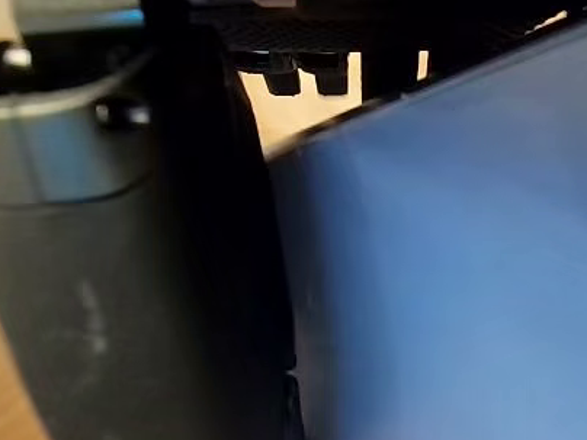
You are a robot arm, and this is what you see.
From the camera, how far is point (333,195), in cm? About 7.2cm
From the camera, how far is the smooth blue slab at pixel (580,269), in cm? About 5.1cm
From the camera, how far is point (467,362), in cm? About 6.5cm
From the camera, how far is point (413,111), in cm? About 6.3cm
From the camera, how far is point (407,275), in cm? About 6.8cm
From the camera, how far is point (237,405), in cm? About 7.3cm
